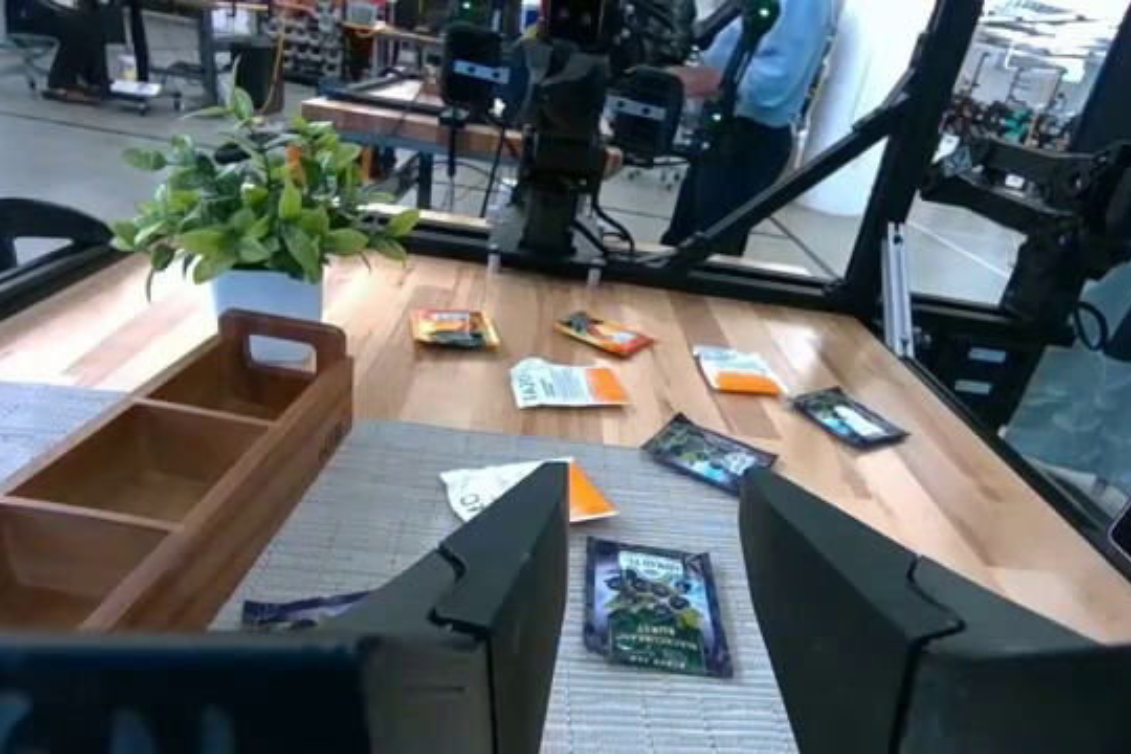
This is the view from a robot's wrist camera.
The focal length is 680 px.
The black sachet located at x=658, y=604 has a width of 6.6 cm.
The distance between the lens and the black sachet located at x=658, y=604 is 31.8 cm.
